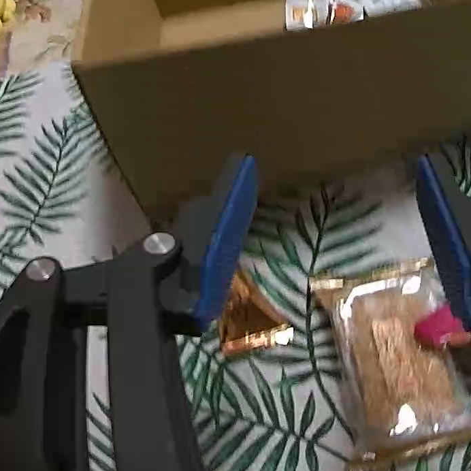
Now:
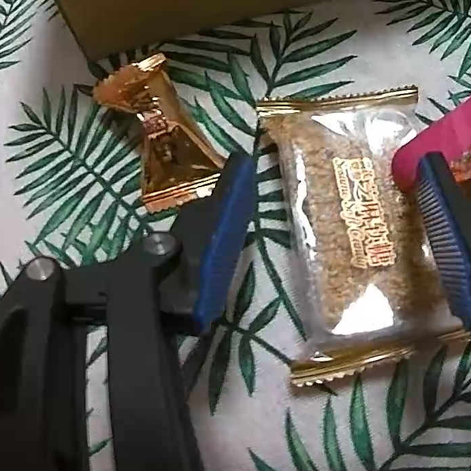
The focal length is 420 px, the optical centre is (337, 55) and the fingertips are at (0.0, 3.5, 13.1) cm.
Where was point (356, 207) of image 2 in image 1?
[389, 356]
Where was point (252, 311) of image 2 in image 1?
[314, 425]
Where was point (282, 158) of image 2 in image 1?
[331, 318]
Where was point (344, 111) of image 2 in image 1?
[378, 281]
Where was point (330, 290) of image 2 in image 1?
[373, 411]
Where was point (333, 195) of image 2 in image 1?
[372, 348]
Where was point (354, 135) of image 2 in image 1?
[386, 300]
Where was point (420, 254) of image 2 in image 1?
[436, 384]
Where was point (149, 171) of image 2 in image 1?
[226, 329]
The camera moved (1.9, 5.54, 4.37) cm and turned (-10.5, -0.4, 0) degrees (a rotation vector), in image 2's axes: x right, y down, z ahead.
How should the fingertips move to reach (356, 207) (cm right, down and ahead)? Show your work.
Match in image 1: (389, 356)
Lens distortion: too large to triangulate
Depth by eye ≈ 13.1 cm
Right of the camera ≈ 0.6 cm
Down from the camera ≈ 5.0 cm
From the fingertips = (right, down, depth) − fingertips = (0.6, 5.0, 13.1) − (0.0, 3.5, 13.1) = (0.6, 1.5, 0.0) cm
If I closed now, would that point be between the fingertips? maybe
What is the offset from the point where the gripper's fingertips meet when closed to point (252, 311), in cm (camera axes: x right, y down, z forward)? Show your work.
Match in image 1: (314, 425)
Lens distortion: large, but it has little effect on this depth
Corrected for the turn = (314, 425) rotated by (10.5, 0.4, 0) degrees = (320, 306)
Shift in x = 320 − 252 = 68 px
Pixels from centre = 320 − 337 = -17 px
Depth = (focal length × move right − pixels from centre × move ahead) / shift = (420 × 1.9 − (-17) × 4.37) / 68 = (798 − (-74.29)) / 68 = 872.29 / 68 = 12.8 cm
Right of the camera ≈ -3.0 cm
Down from the camera ≈ 9.2 cm
From the fingertips = (right, down, depth) − fingertips = (-3.0, 9.2, 12.8) − (0.0, 3.5, 13.1) = (-3.0, 5.7, -0.3) cm
If I closed now, would that point be between the fingertips? no
